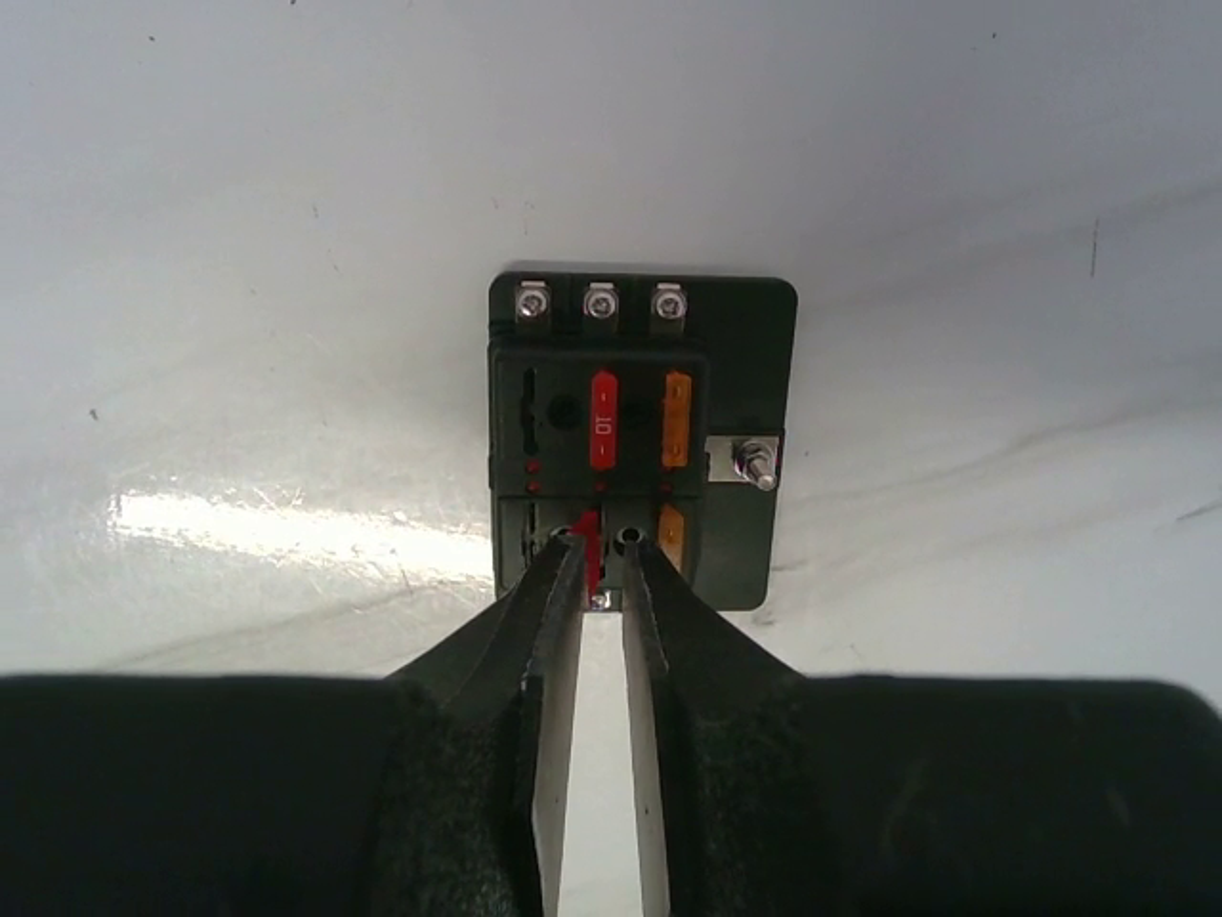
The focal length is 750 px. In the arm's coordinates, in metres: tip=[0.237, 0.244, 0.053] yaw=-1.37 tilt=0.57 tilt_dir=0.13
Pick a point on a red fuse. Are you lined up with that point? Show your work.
Red fuse: pixel (604, 392)
Going straight down, the gripper lands at: (587, 508)
Gap right in the image ≈ 0.005 m
Gap up in the image ≈ 0.028 m
Image right, in the arm's axes = (cos(yaw), sin(yaw)) = (cos(-1.37), sin(-1.37)) = (0.199, -0.980)
Image up, in the arm's axes = (-sin(yaw), cos(yaw)) = (0.980, 0.199)
Move = gap right × image right + gap up × image up = 0.005 × (0.199, -0.980) + 0.028 × (0.980, 0.199) = (0.028, 0.001) m
Goal = tip + move = (0.237, 0.244) + (0.028, 0.001) = (0.265, 0.245) m
Distance to move = √(0.028² + 0.001²) = 0.028 m
Lined up (within 0.02 m)? 0.028 ≥ 0.02, so no
